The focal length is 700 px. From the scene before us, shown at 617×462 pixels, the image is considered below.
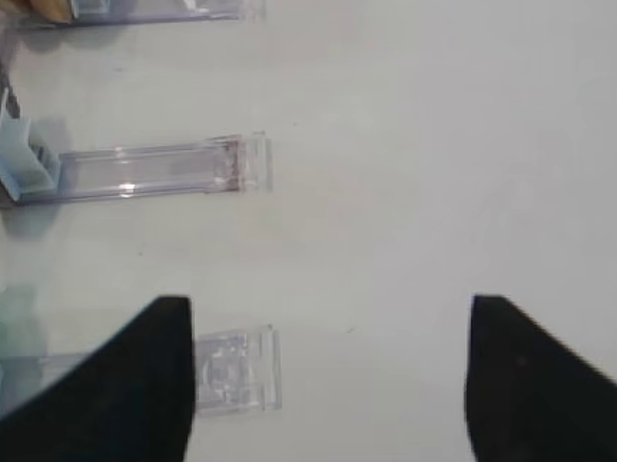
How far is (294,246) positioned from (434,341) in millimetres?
88

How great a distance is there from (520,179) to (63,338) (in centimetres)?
25.3

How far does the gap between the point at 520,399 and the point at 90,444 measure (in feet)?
0.179

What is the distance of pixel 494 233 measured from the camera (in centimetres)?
36.7

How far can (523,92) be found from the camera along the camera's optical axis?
425 mm

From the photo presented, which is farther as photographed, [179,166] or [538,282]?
[179,166]

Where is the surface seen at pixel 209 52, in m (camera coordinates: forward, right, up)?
(0.455, -0.065, 0.117)

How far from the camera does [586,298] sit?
344mm

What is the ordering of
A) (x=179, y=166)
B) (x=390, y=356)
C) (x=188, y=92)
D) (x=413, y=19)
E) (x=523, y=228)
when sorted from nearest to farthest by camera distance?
(x=390, y=356) → (x=523, y=228) → (x=179, y=166) → (x=188, y=92) → (x=413, y=19)

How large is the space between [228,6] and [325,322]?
0.252 metres

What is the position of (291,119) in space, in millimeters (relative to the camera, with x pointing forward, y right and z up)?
(419, -10, 68)

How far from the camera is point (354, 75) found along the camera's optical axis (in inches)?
17.27

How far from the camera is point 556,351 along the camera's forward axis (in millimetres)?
97

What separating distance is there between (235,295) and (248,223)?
0.044m

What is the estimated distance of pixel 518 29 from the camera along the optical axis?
0.457 meters

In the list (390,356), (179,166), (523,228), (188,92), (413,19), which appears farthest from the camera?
(413,19)

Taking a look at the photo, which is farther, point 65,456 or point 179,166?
point 179,166

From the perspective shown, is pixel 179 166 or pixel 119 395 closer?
pixel 119 395

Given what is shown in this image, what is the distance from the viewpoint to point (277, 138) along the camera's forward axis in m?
0.412

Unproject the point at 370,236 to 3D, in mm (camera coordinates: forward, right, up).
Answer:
(370, 33, -3)

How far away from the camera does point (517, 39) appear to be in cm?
45.2

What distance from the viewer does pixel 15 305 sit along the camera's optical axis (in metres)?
0.356
